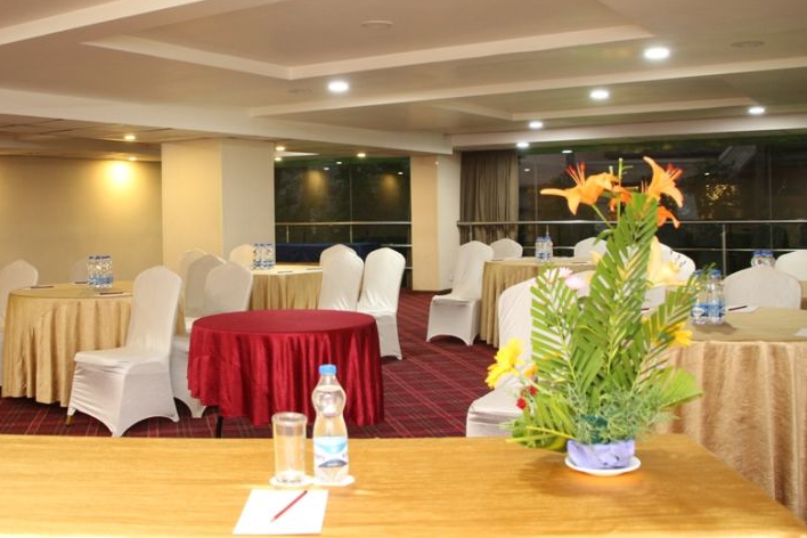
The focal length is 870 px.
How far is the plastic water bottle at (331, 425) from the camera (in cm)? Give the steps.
Edges: (324, 364), (332, 485)
True size ≈ 27.3 cm
Size in pixels = √((332 - 324)² + (485 - 364)²) = 121 px
Depth = focal length · true size / size in pixels = 870 · 27.3 / 121 = 196.3 cm
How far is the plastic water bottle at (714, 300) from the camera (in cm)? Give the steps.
Edges: (713, 269), (716, 325)
True size ≈ 25.3 cm
Size in pixels = √((716 - 713)² + (325 - 269)²) = 56 px
Depth = focal length · true size / size in pixels = 870 · 25.3 / 56 = 393.1 cm
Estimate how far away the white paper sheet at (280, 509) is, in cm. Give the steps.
Edges: (241, 512), (325, 511)
True size ≈ 17.0 cm
Size in pixels = √((325 - 241)² + (512 - 511)²) = 84 px
Depth = focal length · true size / size in pixels = 870 · 17.0 / 84 = 176.1 cm
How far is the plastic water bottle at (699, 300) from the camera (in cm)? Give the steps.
Edges: (701, 270), (698, 324)
True size ≈ 25.1 cm
Size in pixels = √((701 - 698)² + (324 - 270)²) = 54 px
Depth = focal length · true size / size in pixels = 870 · 25.1 / 54 = 404.4 cm
